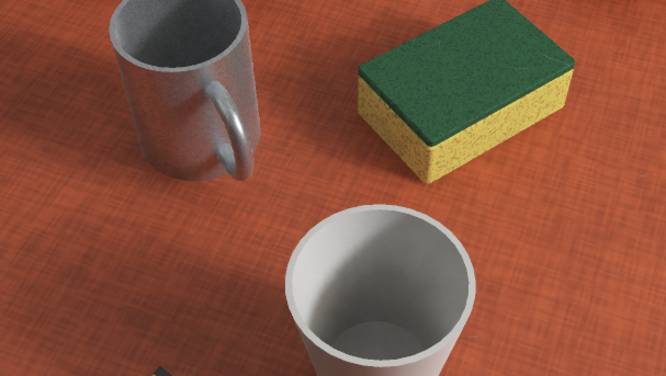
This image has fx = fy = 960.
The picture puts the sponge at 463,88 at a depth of 546 millimetres.
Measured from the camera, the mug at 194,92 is 502 millimetres away.
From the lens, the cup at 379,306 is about 487 millimetres away.
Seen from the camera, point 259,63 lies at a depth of 617 millimetres.
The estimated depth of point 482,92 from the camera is 544 millimetres.
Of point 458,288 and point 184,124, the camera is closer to point 458,288.
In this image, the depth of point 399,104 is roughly 539 millimetres.
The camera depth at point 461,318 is 403 millimetres.
